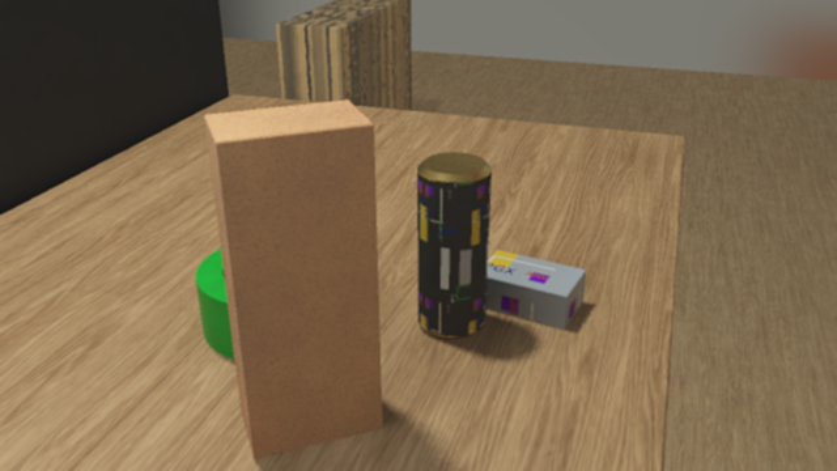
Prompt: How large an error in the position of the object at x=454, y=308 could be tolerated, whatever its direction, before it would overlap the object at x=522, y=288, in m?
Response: 0.005 m

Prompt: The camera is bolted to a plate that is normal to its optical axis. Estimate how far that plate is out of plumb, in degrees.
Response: 26 deg

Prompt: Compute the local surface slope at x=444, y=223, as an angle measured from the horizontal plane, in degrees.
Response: 90 deg

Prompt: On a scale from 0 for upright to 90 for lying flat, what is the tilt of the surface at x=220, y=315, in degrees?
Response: 0 deg

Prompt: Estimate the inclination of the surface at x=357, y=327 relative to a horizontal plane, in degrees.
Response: 90 deg

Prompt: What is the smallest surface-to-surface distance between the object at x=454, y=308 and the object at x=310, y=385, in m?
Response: 0.078 m

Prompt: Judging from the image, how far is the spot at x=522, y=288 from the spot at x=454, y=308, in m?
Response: 0.063 m

